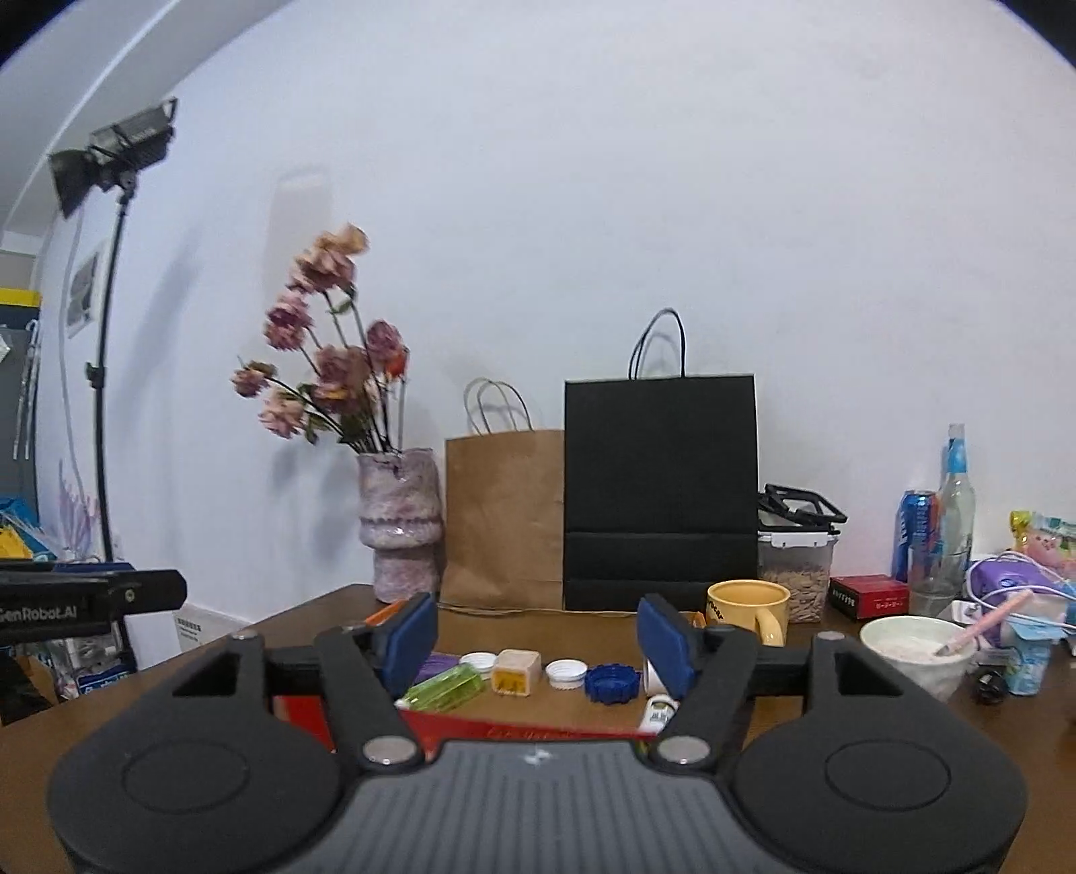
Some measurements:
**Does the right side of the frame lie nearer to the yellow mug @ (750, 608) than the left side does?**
yes

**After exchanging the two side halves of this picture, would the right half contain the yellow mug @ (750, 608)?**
no

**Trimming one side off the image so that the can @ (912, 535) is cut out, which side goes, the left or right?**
right

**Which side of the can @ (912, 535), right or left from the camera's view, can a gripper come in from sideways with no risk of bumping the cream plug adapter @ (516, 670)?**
right

